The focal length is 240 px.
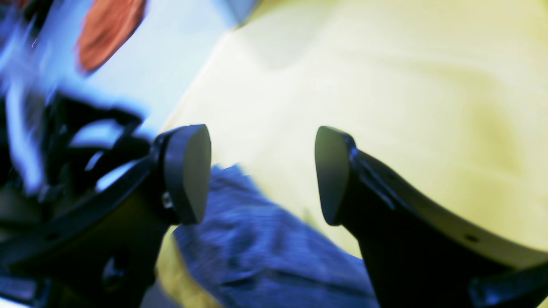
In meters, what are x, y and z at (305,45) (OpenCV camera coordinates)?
(0.047, -0.161, 0.349)

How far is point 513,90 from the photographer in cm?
22.7

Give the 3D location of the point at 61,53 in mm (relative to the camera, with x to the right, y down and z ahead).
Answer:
(-661, -314, 719)

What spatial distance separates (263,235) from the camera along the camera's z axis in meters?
0.276

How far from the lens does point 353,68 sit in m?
0.304

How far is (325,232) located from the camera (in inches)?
9.99

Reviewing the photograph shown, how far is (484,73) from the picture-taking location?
24.1 centimetres

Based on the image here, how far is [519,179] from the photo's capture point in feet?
0.662

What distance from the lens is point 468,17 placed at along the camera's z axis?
0.267 meters

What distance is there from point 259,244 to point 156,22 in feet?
1.852

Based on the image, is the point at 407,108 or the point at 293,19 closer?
the point at 407,108

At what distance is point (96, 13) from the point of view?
707 mm

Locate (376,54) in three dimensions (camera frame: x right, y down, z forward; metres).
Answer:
(0.130, -0.126, 0.298)

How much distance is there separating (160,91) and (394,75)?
405 mm

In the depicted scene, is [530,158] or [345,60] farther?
[345,60]

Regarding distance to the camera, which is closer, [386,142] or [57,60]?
[386,142]

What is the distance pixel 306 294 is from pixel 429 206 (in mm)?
219

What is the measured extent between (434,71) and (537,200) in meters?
0.155

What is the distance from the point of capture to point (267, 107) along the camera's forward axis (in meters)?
0.340

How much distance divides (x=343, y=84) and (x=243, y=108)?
0.486 feet

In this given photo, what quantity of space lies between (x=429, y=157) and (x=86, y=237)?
271 millimetres

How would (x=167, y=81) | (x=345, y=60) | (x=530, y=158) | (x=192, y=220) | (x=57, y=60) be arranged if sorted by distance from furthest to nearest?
1. (x=57, y=60)
2. (x=167, y=81)
3. (x=345, y=60)
4. (x=530, y=158)
5. (x=192, y=220)

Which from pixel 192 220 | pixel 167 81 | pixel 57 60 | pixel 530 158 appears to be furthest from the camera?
pixel 57 60
